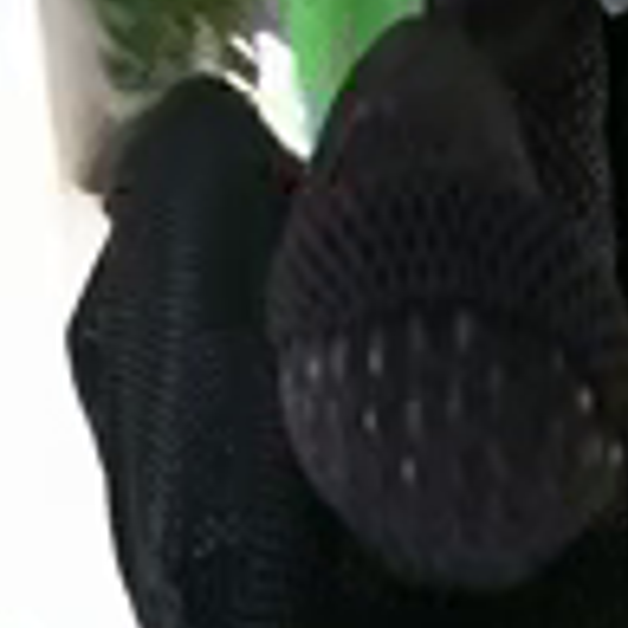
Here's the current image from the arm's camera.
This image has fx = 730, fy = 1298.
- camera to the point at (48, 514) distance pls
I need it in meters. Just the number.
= 3.00
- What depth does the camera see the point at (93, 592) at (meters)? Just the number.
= 2.99
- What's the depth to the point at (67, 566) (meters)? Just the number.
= 3.00
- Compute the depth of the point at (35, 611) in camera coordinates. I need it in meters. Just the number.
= 3.08
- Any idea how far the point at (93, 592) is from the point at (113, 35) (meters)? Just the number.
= 1.16
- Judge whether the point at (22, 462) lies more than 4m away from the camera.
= no
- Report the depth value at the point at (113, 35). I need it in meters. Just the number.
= 2.87
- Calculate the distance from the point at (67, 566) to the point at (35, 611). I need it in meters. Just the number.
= 0.18
